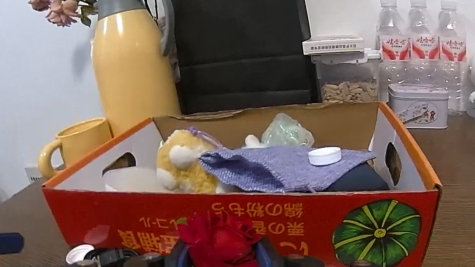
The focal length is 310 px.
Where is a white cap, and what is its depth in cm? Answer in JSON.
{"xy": [323, 156], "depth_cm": 25.5}
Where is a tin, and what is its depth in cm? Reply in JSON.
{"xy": [417, 106], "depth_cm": 42.0}
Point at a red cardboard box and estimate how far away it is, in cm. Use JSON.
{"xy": [141, 215], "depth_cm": 22.4}
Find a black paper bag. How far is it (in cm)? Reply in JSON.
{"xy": [240, 29], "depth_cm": 51.3}
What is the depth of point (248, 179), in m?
0.22
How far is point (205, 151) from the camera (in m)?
0.26
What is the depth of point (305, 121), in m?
0.38
